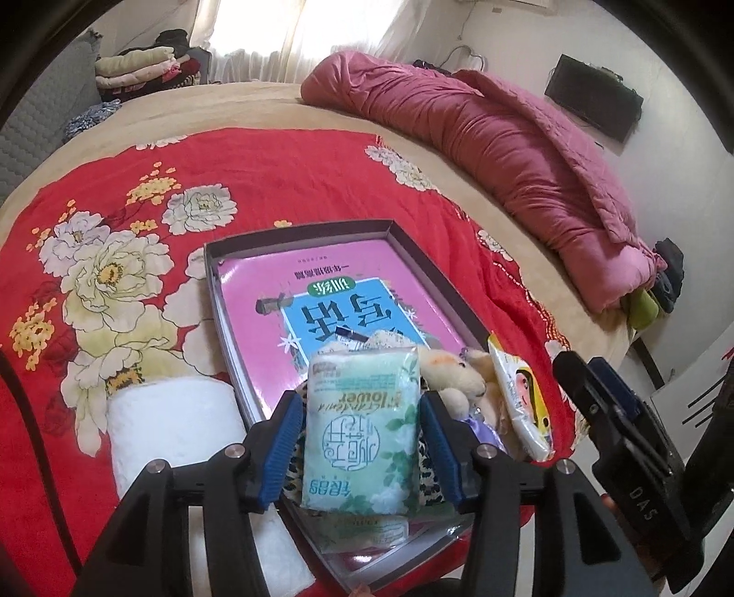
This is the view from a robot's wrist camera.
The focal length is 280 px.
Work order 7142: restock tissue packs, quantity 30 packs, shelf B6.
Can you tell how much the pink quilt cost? No, I can't tell its price.
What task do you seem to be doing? I seem to be picking up a green tissue pack from, or placing it into, a shallow box of assorted items.
Do you think the spot at x=458, y=371 or point x=292, y=436 is closer to the camera? Point x=292, y=436
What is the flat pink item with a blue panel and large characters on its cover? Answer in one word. Book
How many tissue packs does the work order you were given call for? 30 packs
